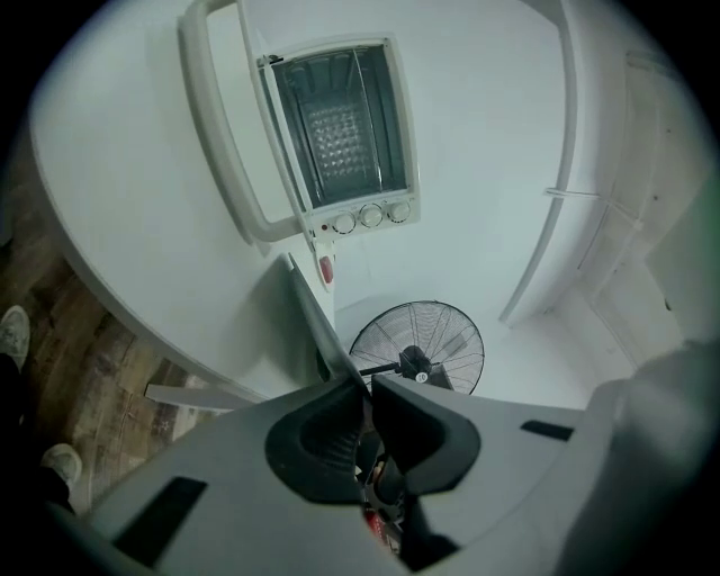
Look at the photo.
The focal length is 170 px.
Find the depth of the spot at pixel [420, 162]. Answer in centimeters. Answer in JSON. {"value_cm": 49.4}
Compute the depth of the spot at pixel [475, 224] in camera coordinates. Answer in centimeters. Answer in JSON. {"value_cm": 69.1}
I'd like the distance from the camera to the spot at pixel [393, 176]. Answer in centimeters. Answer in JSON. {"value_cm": 31.5}
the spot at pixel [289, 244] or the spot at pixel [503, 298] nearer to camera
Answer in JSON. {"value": "spot at pixel [289, 244]"}
